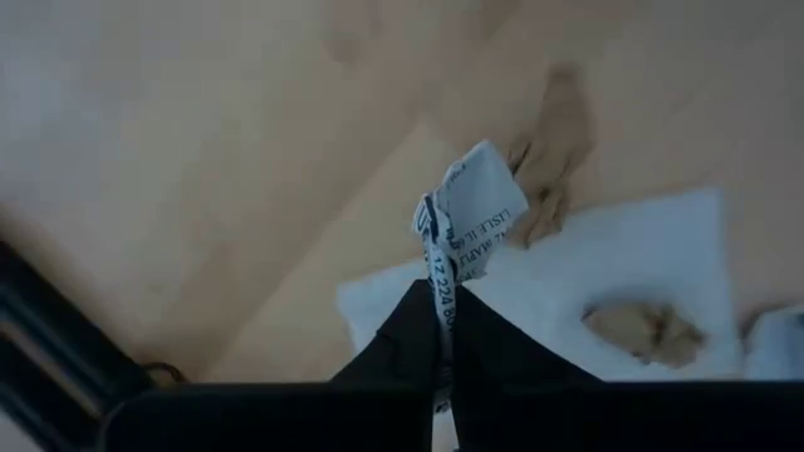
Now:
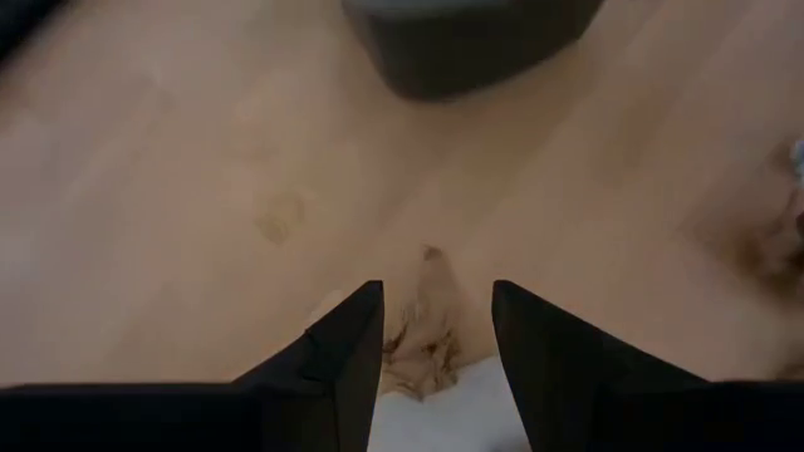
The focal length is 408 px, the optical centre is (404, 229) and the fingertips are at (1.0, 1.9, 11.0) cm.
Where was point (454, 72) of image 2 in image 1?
out of view
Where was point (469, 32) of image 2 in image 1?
out of view
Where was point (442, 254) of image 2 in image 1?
[574, 79]
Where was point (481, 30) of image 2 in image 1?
out of view
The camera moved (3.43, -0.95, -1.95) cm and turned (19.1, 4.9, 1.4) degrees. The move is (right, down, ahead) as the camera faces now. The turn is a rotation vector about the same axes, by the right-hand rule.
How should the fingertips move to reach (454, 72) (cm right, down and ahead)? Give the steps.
Match in image 1: out of view, so can't triangulate
Estimated depth: about 22.7 cm
Right of the camera = (x - centre x) * depth / focal length = (454 - 404) * 22.7 / 408 = 2.8 cm
Down from the camera = (y - centre y) * depth / focal length = (72 - 229) * 22.7 / 408 = -8.7 cm
From the fingertips = (right, down, depth) - fingertips = (2.8, -8.7, 22.7) - (1.0, 1.9, 11.0) = (1.8, -10.6, 11.7) cm
Between the fingers? no
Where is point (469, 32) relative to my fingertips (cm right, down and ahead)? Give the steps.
Match in image 1: out of view, so can't triangulate
Estimated depth: about 18.6 cm
Right of the camera = (x - centre x) * depth / focal length = (469 - 404) * 18.6 / 408 = 3.0 cm
Down from the camera = (y - centre y) * depth / focal length = (32 - 229) * 18.6 / 408 = -9.0 cm
From the fingertips = (right, down, depth) - fingertips = (3.0, -9.0, 18.6) - (1.0, 1.9, 11.0) = (2.0, -10.9, 7.6) cm
Between the fingers? no
